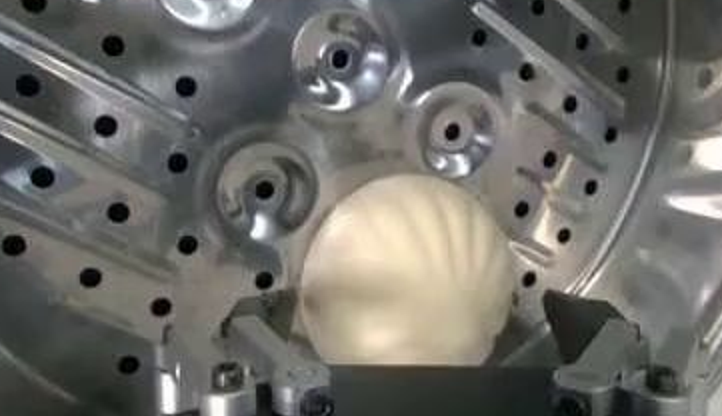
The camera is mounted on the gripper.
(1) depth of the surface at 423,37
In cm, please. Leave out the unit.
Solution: 23.0
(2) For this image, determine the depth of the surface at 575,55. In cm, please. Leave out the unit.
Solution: 24.9
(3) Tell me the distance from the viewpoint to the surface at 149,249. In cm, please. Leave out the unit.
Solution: 22.1
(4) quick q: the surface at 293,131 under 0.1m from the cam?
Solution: No.
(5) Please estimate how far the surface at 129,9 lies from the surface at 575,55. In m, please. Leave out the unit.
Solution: 0.161
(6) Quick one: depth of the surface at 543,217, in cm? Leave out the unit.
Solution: 26.3
